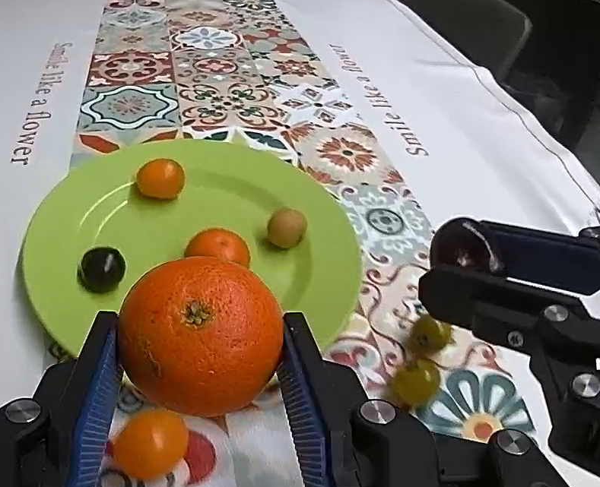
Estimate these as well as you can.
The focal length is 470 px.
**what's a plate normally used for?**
serving or holding food

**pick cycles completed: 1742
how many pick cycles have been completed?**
1742 pick cycles have been completed.

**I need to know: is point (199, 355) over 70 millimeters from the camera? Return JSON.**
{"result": true}

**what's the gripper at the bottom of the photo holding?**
it's holding a big orange fruit between its two jaws.

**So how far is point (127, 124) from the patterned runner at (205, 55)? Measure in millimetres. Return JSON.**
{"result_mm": 190}

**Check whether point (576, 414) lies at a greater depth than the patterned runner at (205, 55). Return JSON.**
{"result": false}

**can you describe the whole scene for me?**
a table is covered with a white cloth that has a colourful tile-style pattern down the middle and the words "smile like a flower" along it. a green plate with a few small round items sits on it, and more small round items lie on the cloth. two black grippers reach in from the bottom and the right, each with something round in its jaws.

